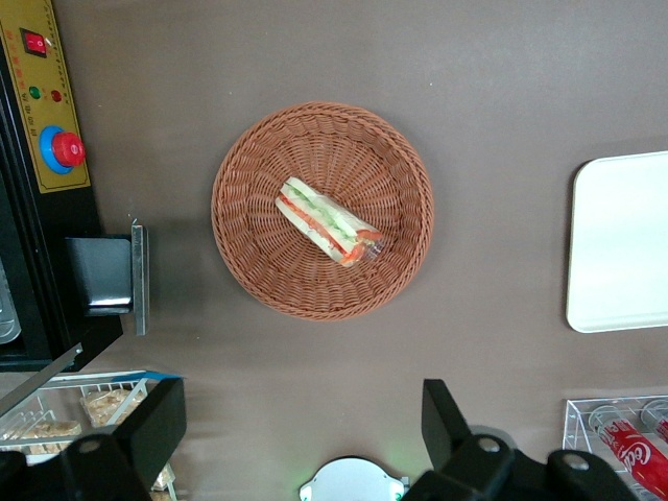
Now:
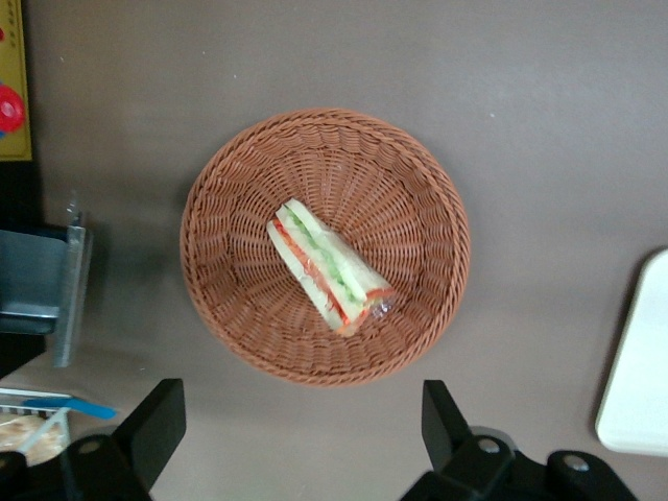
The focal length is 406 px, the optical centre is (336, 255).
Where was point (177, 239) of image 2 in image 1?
[210, 224]
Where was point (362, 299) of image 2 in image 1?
[354, 235]
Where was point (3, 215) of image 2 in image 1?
[79, 229]
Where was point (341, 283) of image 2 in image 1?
[337, 228]
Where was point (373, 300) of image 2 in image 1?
[363, 237]
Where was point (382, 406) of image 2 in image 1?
[393, 333]
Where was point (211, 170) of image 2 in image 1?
[226, 166]
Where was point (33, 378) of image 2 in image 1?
[114, 361]
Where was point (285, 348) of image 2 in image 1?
[307, 296]
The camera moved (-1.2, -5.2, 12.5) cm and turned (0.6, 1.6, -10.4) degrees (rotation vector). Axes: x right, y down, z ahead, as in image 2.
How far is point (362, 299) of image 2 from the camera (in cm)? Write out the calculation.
Same point in image 1: (354, 235)
Lens distortion: small
With the camera's turn undone = (354, 235) rotated by (-0.6, -1.6, 10.4) degrees = (346, 242)
Disparity in y = 242 - 299 = -57 px
Pixels from centre = 242 - 255 = -13 px
Depth = (focal length * move down - pixels from centre * move ahead) / disparity = (406 * (-5.2) - (-13) * 12.5) / (-57) = (-2111.2 - (-162.5)) / (-57) = -1948.7 / (-57) = 34.2 cm
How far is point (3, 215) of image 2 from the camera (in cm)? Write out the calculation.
Same point in image 1: (79, 229)
Lens distortion: small
With the camera's turn undone = (79, 229) rotated by (-0.6, -1.6, 10.4) degrees = (72, 185)
Disparity in x = 72 - 3 = 69 px
Pixels from centre = 72 - 336 = -264 px
Depth = (focal length * move right - pixels from centre * move ahead) / disparity = (406 * (-1.2) - (-264) * 12.5) / 69 = (-487.2 - (-3300)) / 69 = 2812.8 / 69 = 40.8 cm
